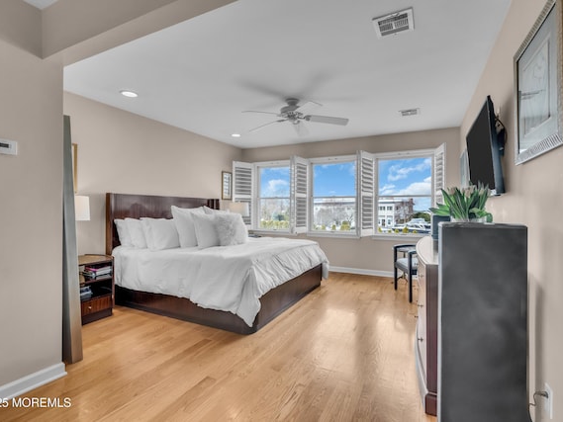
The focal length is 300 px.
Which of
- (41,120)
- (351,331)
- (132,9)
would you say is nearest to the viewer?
(132,9)

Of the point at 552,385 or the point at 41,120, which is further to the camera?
the point at 41,120

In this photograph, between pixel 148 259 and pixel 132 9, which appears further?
pixel 148 259

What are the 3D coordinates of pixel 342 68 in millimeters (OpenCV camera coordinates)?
(587, -1360, 2828)

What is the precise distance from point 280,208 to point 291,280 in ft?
9.55

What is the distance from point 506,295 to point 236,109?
3.57 metres

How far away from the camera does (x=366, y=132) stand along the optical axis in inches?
205

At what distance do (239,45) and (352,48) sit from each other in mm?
938

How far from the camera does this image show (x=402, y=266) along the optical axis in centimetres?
390

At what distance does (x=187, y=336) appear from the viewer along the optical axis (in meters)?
2.83

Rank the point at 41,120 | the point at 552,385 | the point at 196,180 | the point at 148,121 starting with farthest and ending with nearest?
1. the point at 196,180
2. the point at 148,121
3. the point at 41,120
4. the point at 552,385

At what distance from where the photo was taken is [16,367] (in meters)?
1.98

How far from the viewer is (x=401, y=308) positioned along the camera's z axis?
3.54 meters

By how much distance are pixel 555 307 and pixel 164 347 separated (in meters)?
2.69

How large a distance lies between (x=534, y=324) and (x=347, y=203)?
4.35 metres

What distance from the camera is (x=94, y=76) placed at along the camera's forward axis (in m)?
3.11

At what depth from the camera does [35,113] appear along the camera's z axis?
82.4 inches

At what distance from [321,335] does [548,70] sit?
98.9 inches

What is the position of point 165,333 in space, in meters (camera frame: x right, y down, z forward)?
(-1.11, 1.18, 2.89)

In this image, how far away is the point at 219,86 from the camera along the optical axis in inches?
129

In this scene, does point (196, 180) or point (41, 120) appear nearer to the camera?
point (41, 120)

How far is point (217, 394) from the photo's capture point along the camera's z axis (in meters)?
1.95

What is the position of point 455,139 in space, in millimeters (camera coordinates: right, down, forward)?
(2833, -1158, 4769)
